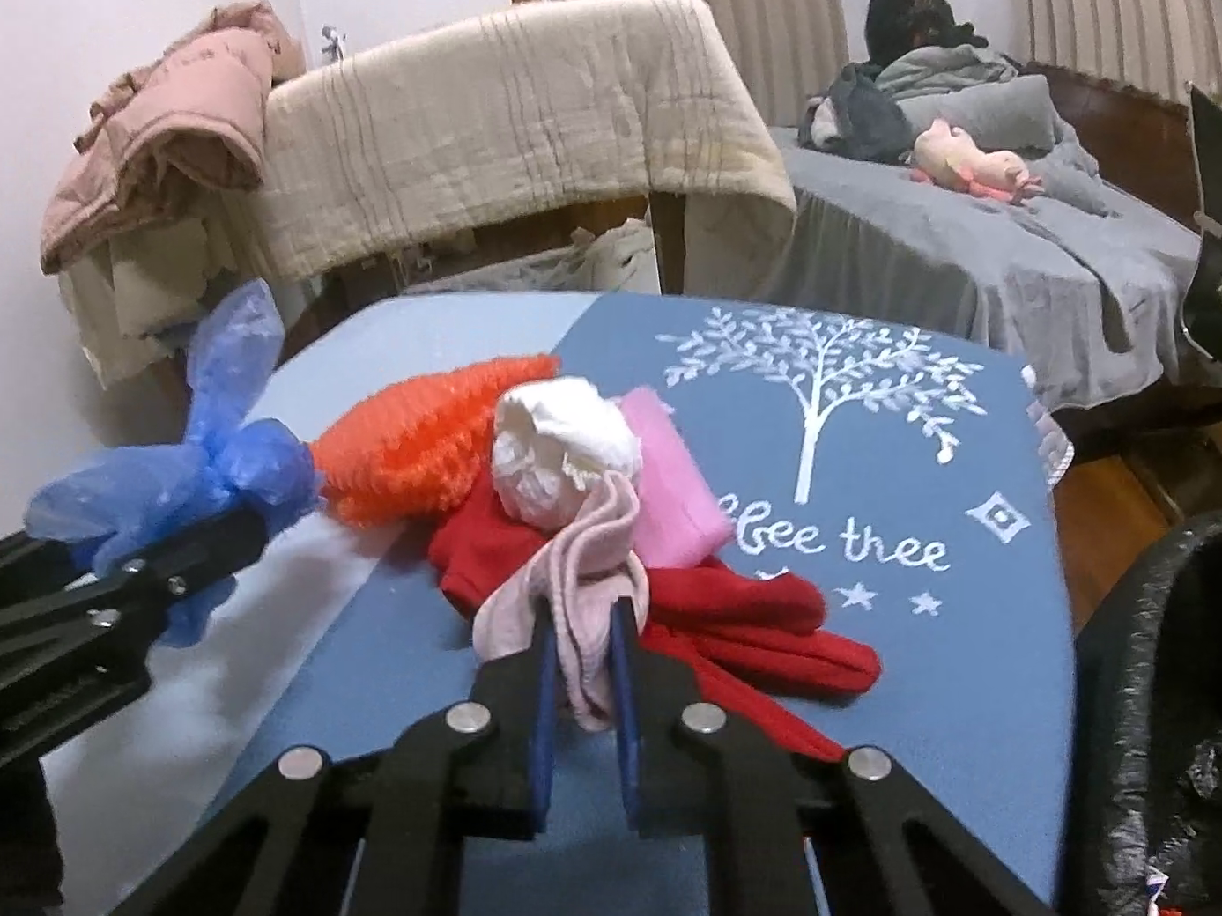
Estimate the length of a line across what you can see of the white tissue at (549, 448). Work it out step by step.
Real size ≈ 5.0 cm
Opposite edges: (495, 485), (615, 405)
Apparent size = √((615 - 495)² + (485 - 405)²) = 144 px
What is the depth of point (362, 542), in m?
0.244
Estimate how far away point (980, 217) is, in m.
0.642
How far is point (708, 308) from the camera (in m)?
0.361
